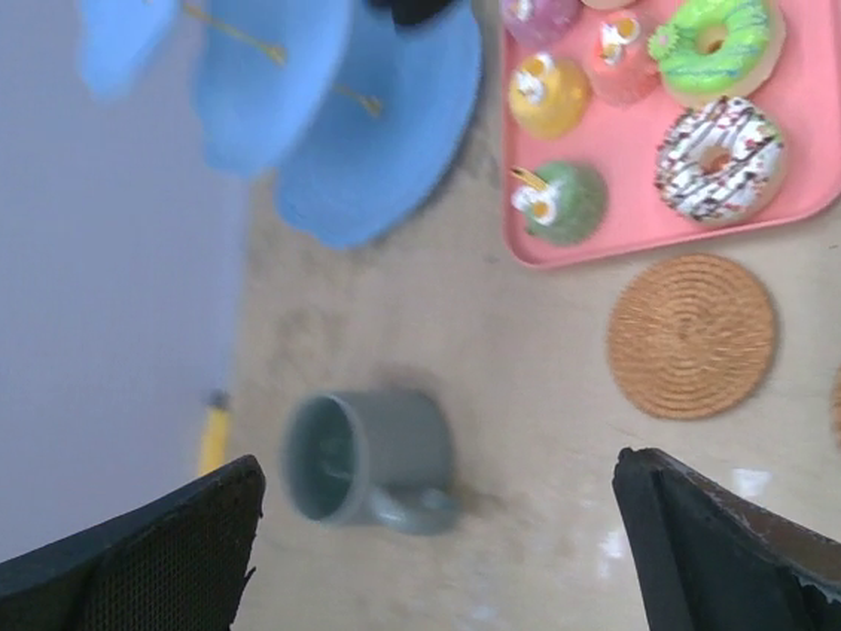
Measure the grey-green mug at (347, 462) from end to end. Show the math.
Real size ≈ 12.2 cm
Endpoints: (283, 462), (451, 462)
Size in pixels = 451 - 283 = 168 px
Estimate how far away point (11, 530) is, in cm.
54.3
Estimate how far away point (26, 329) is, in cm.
55.0
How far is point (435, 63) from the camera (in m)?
0.521
